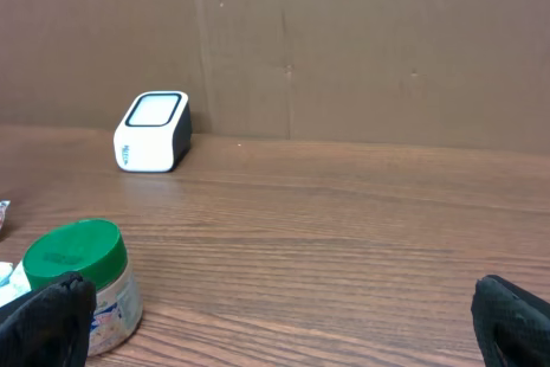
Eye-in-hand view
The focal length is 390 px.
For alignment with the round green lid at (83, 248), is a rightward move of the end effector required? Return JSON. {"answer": false}
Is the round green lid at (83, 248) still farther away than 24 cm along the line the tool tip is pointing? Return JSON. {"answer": false}
